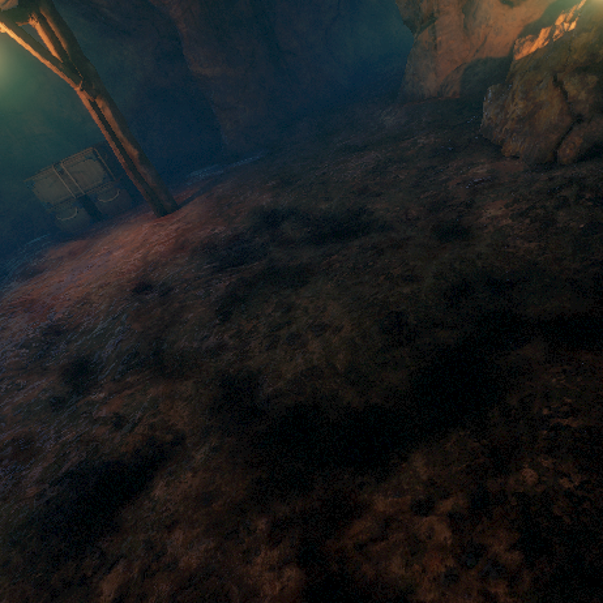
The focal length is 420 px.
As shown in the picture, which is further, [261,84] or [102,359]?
[261,84]

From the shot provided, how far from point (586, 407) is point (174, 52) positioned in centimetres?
1472

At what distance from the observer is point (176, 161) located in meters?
15.2

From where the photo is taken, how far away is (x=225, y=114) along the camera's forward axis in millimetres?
12391

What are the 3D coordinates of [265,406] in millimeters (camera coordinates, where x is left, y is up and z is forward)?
(276, -847, 3331)

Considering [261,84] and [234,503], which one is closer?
[234,503]

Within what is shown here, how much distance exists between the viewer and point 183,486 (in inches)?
116

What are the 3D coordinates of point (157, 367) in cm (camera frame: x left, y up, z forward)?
(151, -71, 455)

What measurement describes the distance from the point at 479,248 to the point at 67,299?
22.4 ft

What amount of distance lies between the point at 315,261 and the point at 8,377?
439 cm

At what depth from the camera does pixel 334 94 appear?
14.1 metres

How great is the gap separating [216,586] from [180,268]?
526 cm

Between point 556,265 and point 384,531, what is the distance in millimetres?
2590

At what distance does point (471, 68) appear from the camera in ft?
27.3

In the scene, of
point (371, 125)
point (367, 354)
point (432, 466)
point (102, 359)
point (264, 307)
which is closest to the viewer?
point (432, 466)

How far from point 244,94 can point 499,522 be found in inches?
500

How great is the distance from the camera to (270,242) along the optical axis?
21.0ft

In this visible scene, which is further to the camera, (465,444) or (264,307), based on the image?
(264,307)

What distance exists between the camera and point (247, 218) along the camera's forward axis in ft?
25.4

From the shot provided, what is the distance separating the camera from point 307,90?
14090mm

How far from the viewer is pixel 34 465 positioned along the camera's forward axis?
397 cm

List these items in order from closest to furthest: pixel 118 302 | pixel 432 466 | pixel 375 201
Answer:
1. pixel 432 466
2. pixel 375 201
3. pixel 118 302

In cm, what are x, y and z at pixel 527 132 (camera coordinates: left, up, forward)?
(-290, 215, 522)
